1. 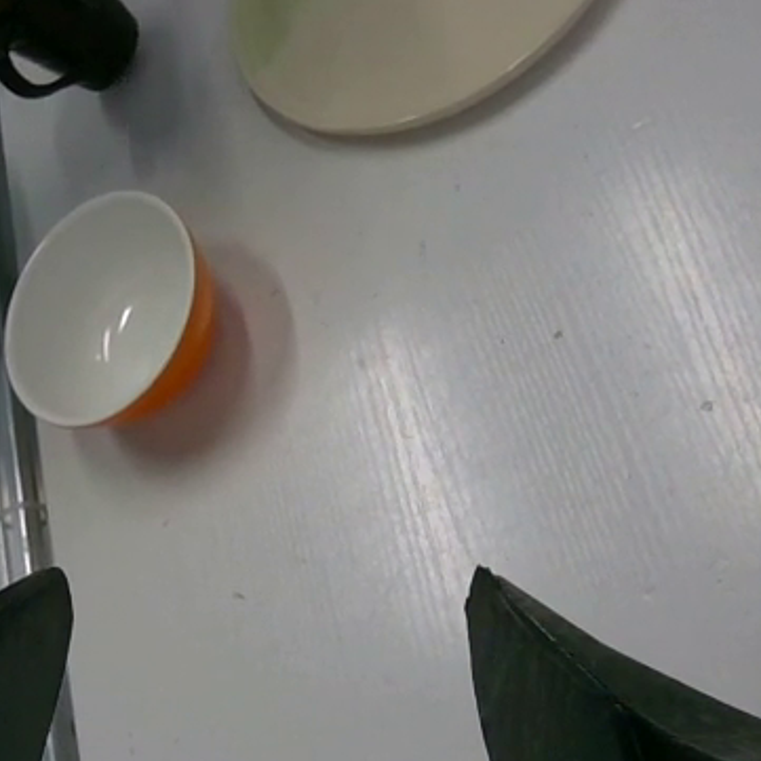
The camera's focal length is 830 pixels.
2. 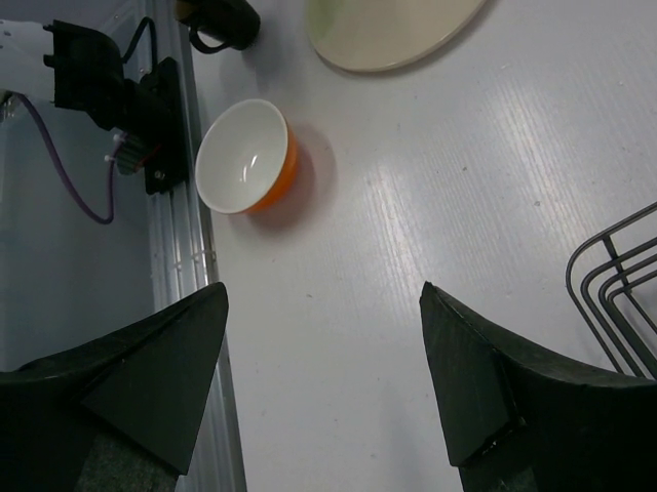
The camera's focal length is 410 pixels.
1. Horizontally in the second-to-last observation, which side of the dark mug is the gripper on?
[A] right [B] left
A
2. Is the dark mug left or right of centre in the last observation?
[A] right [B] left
B
